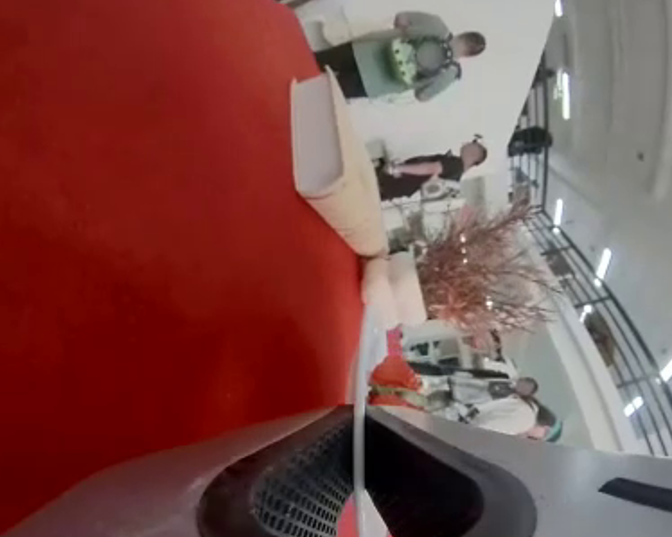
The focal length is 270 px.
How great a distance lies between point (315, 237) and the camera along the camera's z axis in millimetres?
231

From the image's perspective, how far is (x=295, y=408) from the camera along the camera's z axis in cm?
14.2

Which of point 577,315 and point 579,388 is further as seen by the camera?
point 577,315

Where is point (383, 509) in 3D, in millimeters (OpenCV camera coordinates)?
(17, 91, 81)

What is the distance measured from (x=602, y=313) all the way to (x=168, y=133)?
457.8 centimetres

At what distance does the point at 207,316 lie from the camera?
0.101 m

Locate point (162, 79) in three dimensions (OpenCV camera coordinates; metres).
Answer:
(-0.075, -0.081, 0.093)

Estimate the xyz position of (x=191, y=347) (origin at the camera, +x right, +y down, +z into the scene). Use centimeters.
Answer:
(-5.2, 2.8, 9.0)

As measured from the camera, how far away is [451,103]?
7.663 feet

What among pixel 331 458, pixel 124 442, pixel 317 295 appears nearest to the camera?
pixel 124 442

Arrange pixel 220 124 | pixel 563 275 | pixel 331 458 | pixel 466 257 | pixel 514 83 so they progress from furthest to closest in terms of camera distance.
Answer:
pixel 563 275, pixel 514 83, pixel 466 257, pixel 220 124, pixel 331 458

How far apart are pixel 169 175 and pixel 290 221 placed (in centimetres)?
10.3

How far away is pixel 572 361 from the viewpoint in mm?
2372

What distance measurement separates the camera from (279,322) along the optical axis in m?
0.151

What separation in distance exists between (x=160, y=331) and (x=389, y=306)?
289mm

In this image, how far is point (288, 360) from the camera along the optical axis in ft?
0.491

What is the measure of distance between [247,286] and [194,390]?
5.6cm

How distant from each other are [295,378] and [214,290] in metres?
0.075

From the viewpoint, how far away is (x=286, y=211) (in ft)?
0.621

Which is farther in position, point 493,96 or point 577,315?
point 577,315

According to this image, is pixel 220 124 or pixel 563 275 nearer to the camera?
pixel 220 124

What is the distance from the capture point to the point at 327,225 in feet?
0.890

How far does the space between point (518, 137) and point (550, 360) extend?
139.09 inches
